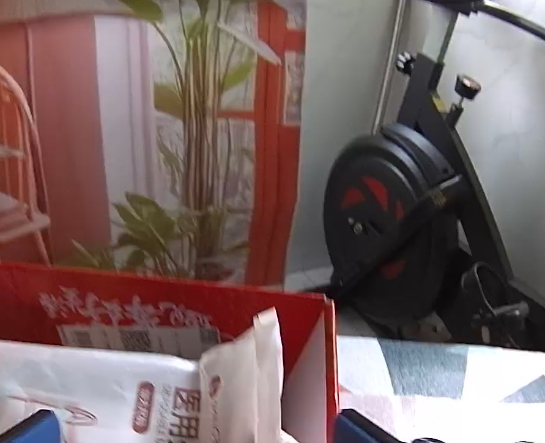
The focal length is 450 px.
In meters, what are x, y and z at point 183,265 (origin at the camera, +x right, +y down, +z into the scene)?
(-0.181, 0.089, 0.916)

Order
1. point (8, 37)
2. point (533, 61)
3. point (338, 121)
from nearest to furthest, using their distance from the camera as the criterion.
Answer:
point (8, 37) → point (533, 61) → point (338, 121)

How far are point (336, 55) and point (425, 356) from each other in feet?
3.264

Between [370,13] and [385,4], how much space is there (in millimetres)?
66

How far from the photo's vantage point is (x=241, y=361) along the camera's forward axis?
224mm

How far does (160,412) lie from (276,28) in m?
0.750

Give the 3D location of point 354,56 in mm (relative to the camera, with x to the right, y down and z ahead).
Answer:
(251, -488, 1273)

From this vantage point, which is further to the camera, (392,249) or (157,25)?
(392,249)

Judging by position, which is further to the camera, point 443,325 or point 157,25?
point 443,325

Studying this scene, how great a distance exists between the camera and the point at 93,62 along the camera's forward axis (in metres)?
0.686

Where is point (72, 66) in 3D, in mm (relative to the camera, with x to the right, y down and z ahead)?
(-312, -268, 673)

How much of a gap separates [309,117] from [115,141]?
2.148ft

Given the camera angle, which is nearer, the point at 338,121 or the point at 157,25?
the point at 157,25

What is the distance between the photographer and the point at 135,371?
0.232 m

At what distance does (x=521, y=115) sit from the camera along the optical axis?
100.7cm

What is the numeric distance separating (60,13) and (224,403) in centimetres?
67.0

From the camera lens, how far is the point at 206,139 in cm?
83.3

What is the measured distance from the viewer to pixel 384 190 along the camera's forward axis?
3.550ft

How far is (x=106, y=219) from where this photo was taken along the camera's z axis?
81.1cm

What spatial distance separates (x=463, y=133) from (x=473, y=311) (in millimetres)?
691

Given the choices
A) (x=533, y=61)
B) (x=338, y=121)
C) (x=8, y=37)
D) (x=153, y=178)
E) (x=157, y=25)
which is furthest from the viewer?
(x=338, y=121)

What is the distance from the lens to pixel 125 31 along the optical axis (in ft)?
2.258

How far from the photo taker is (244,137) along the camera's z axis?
0.867m
